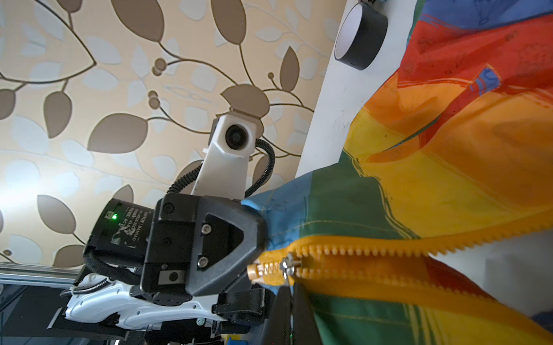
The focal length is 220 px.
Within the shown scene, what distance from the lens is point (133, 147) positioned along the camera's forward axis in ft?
1.986

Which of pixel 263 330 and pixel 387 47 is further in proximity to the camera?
pixel 263 330

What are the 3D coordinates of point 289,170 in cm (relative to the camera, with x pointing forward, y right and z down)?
(70.0, 4.7, -0.7)

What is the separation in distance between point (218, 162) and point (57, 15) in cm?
60.6

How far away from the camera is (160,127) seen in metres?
0.603

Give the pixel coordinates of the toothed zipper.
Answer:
(359, 252)

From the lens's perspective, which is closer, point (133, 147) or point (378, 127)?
point (378, 127)

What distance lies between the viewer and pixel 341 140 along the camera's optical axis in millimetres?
405

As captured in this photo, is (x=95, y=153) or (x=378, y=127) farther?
(x=95, y=153)

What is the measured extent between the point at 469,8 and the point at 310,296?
0.237 metres

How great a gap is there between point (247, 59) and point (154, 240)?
1.774 feet

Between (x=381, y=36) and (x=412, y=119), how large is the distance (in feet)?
0.683

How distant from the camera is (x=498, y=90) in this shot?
0.142m

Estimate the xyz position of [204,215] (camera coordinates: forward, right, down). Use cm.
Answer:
(17.6, -5.7, 3.2)

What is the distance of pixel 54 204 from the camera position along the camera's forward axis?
0.610 meters

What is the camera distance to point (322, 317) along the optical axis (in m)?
0.084

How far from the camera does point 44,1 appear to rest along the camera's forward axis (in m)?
0.503

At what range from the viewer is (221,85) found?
602 mm
